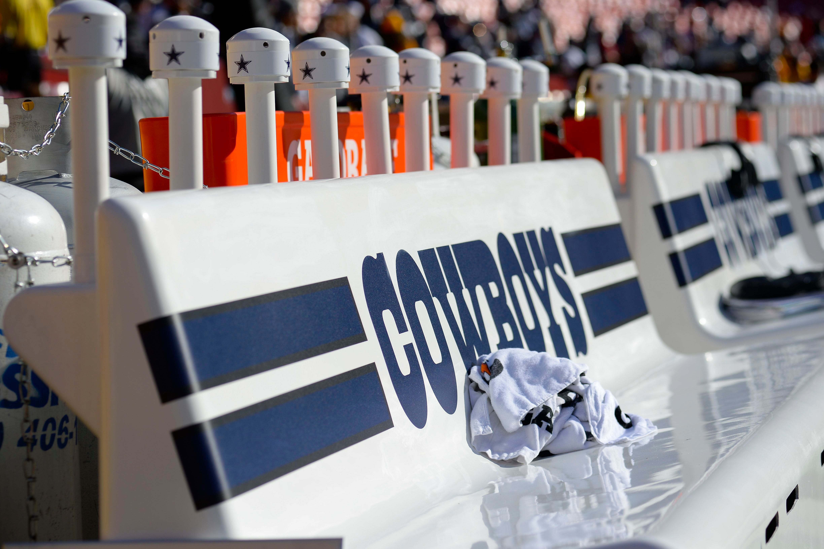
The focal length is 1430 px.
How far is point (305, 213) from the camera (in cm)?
270.9
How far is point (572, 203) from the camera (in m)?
3.91
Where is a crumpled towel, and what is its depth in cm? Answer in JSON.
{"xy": [543, 408], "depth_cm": 298.7}
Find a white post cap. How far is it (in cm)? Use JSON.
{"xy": [184, 48], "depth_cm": 272.4}
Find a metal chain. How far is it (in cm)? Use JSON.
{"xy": [29, 449], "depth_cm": 262.9}
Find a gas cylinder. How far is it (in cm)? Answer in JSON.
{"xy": [51, 157], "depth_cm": 321.3}
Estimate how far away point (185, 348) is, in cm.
236.6
